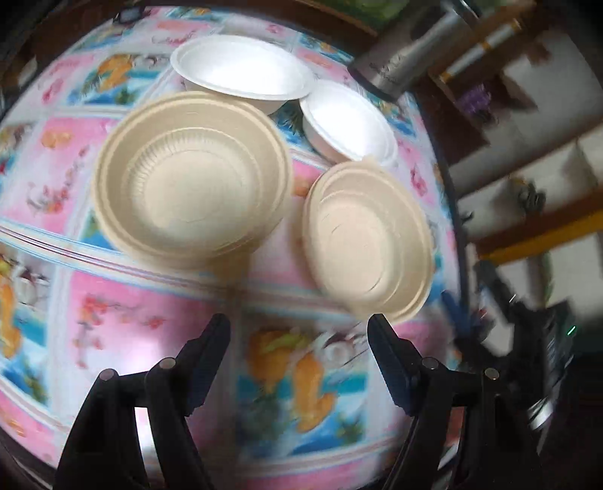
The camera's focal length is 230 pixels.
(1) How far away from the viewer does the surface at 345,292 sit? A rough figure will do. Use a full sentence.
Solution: The estimated depth of the surface at 345,292 from the camera is 8 in.
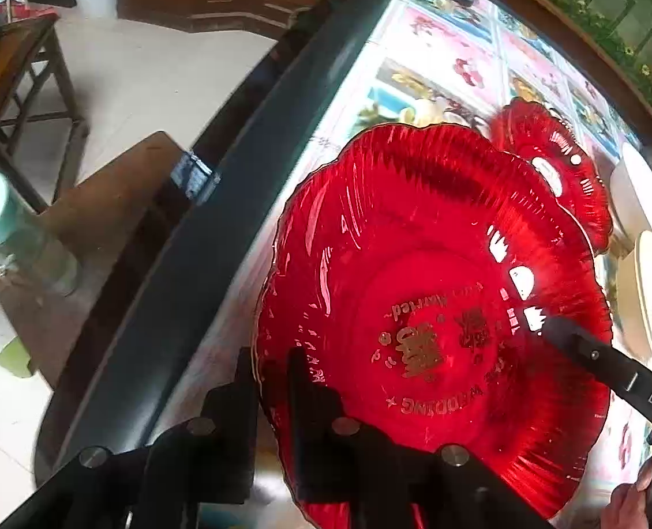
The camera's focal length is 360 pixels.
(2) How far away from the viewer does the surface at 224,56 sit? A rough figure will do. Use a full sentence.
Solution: The estimated depth of the surface at 224,56 from the camera is 46 in.
